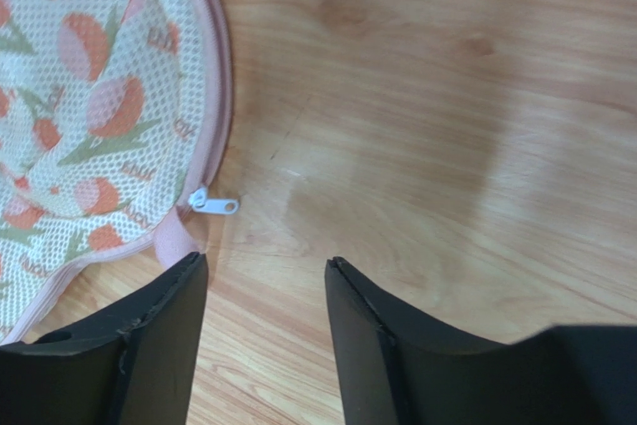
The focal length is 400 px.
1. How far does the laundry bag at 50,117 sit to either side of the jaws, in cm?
Left: 10.3 centimetres
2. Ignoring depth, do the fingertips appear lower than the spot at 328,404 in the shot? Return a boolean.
False
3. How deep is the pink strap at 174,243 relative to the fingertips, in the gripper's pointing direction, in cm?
3.1 centimetres
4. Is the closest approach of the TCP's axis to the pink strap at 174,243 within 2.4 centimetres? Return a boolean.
False
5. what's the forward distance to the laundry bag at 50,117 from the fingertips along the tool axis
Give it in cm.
7.7 centimetres
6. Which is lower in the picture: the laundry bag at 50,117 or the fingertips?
The fingertips
